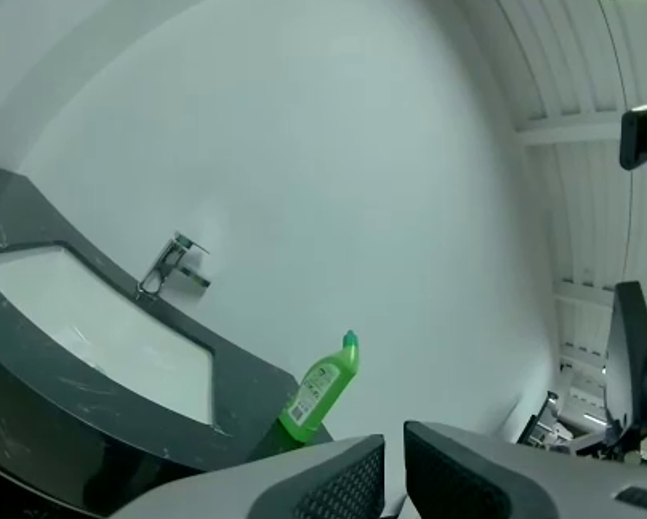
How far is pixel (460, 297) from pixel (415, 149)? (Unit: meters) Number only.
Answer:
0.754
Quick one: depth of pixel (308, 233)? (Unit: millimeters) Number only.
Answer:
787
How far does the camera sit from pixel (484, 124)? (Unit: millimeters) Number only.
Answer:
1067
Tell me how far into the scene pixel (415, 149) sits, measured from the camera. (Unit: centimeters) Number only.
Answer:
91.2
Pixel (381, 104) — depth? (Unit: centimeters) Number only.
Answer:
83.8
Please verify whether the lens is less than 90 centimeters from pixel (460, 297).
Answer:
no
